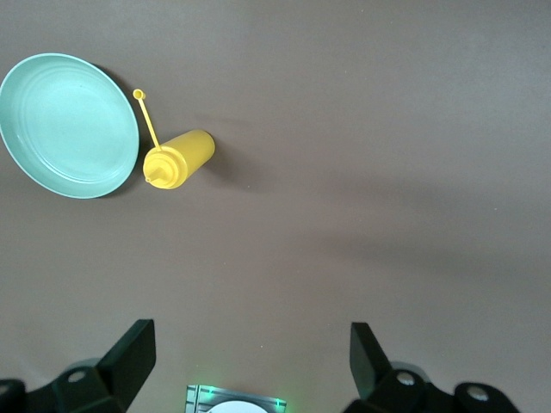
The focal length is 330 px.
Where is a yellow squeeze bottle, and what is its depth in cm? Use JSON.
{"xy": [170, 163], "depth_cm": 35.2}
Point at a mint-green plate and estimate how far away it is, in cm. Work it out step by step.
Pixel: (70, 126)
Edge pixels: (69, 56), (69, 196)
Size in pixels = 196 - 56 = 140 px
Actual size: about 19.8 cm
Depth = focal length * actual size / size in pixels = 330 * 19.8 / 140 = 46.7 cm
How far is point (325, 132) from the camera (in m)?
0.475
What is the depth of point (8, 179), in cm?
52.2
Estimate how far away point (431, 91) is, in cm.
45.2
